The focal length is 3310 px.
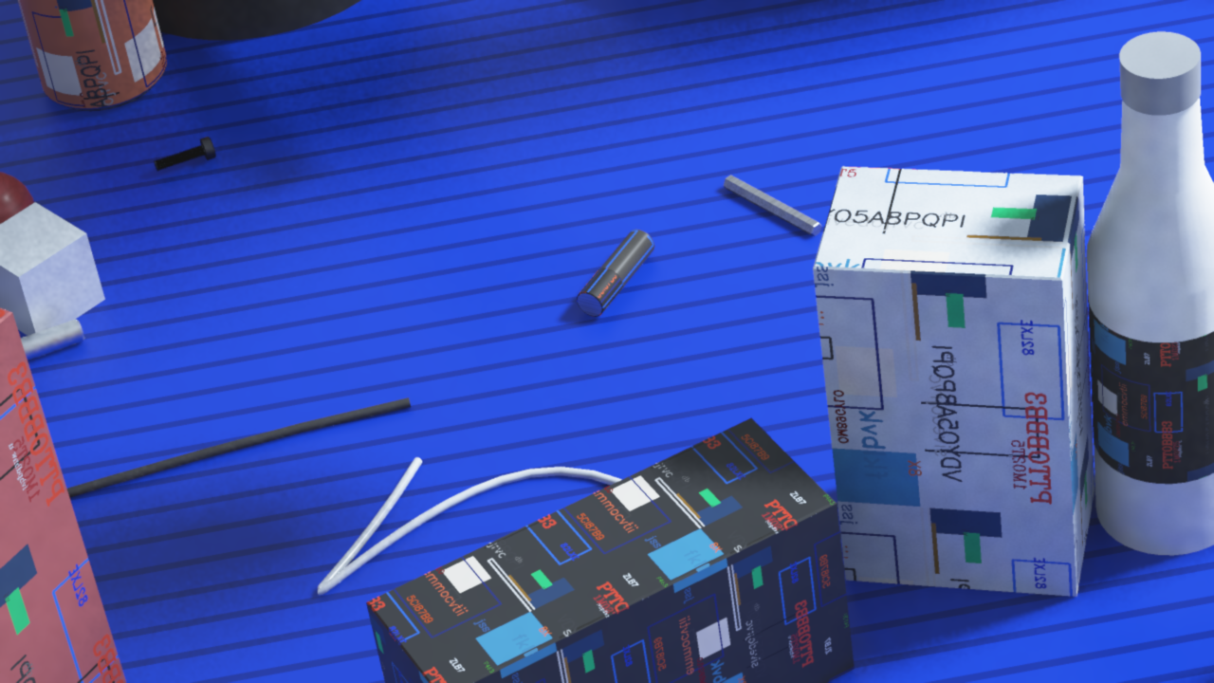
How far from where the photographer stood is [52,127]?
170.1 centimetres

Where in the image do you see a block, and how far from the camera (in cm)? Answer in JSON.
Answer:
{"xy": [45, 270], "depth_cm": 155.1}

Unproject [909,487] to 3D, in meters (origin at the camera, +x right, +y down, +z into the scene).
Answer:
(0.122, 0.059, 1.334)

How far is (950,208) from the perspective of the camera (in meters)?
1.287

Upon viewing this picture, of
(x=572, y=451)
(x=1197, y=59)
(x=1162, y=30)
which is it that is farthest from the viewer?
(x=1162, y=30)

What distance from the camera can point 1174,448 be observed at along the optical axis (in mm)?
1327

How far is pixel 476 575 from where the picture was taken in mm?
1271

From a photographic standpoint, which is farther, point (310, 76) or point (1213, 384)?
point (310, 76)

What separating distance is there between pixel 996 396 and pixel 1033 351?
1.12 inches

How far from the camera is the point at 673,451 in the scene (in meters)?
1.452

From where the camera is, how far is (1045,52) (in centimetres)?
164.5

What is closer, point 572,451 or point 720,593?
point 720,593

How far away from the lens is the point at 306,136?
5.471ft

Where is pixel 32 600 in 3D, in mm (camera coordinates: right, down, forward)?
(-227, 103, 1311)

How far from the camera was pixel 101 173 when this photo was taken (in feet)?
5.462

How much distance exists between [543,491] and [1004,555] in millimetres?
213

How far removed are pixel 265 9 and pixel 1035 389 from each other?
59.5cm

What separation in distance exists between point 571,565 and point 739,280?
30.1cm
